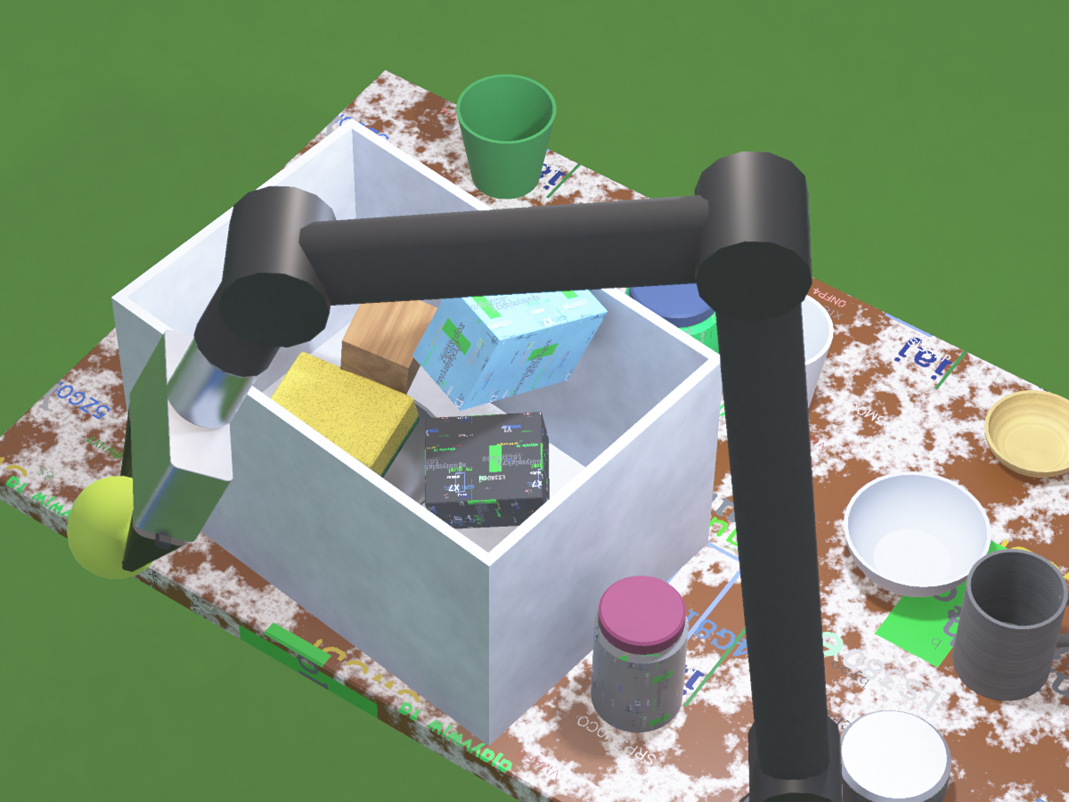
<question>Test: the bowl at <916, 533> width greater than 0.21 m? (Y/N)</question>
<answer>N</answer>
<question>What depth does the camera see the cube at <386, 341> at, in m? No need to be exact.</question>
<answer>2.4 m</answer>
